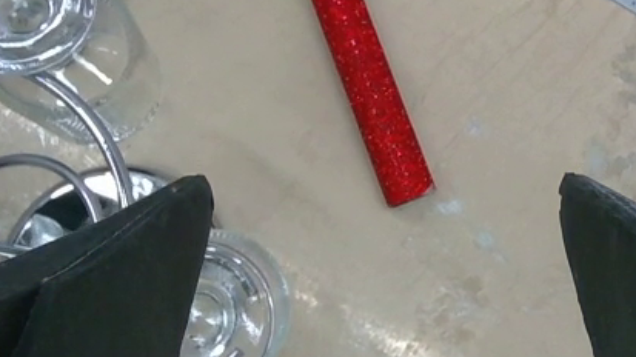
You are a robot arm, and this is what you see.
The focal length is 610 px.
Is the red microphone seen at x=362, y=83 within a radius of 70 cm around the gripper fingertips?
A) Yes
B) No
A
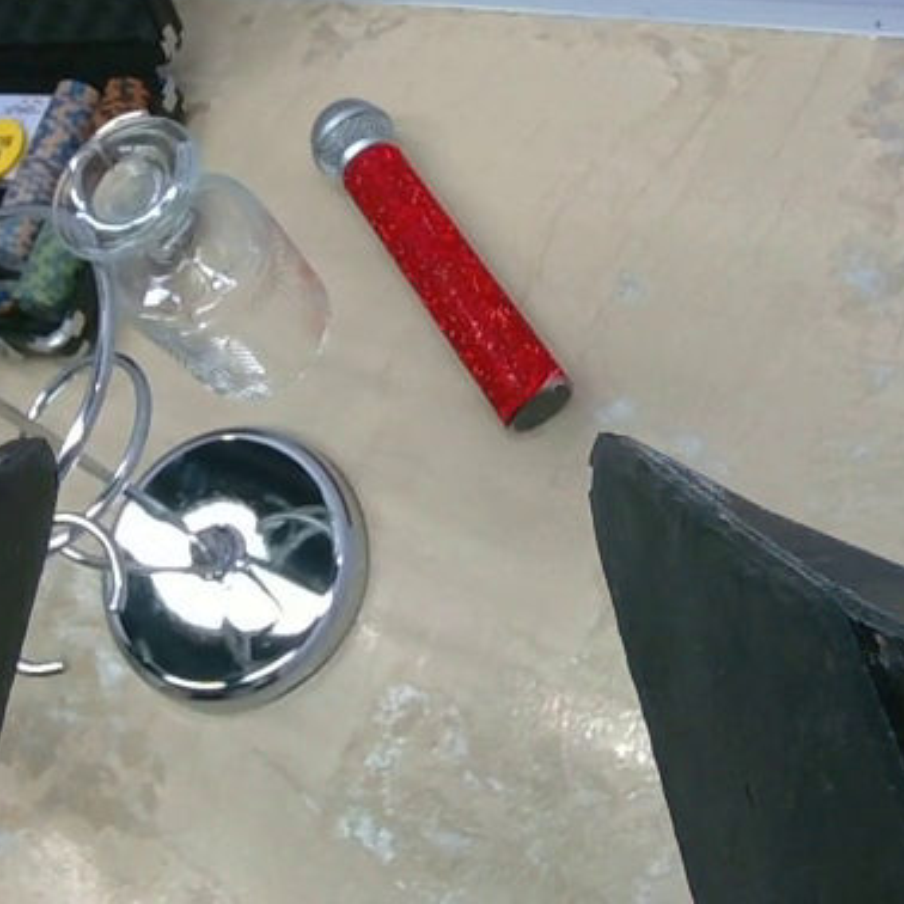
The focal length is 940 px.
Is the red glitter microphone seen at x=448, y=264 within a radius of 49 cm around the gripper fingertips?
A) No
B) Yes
B
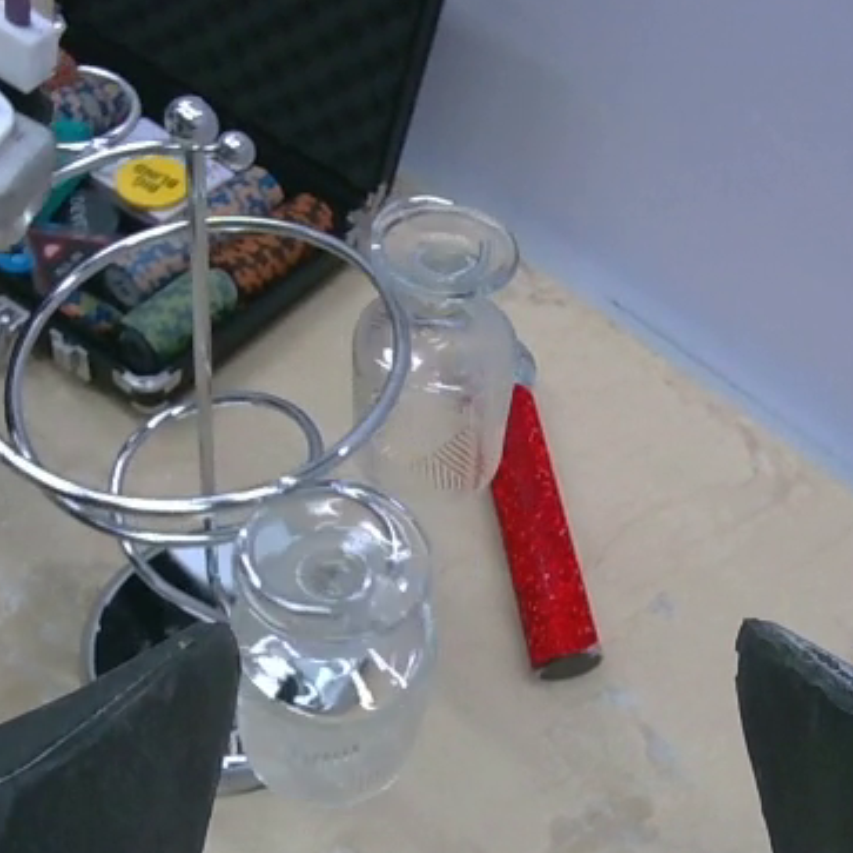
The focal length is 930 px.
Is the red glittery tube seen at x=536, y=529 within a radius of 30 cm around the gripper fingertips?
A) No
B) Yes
A
